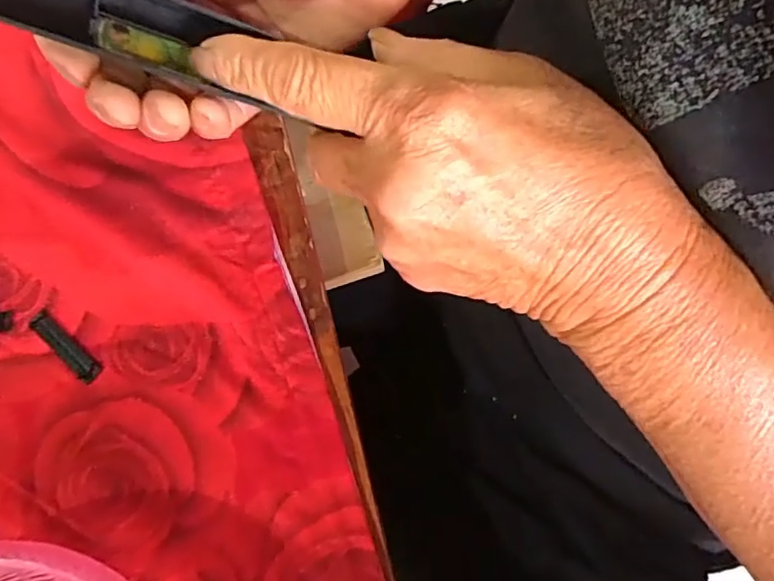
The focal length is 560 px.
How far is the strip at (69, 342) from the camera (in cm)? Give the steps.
Endpoints: (36, 316), (96, 378)
Real size ≈ 4.3 cm
Size in pixels = √((96 − 36)² + (378 − 316)²) = 86 px
Distance = focal length × real size ÷ size in pixels = 560 × 4.3 ÷ 86 = 28.0 cm
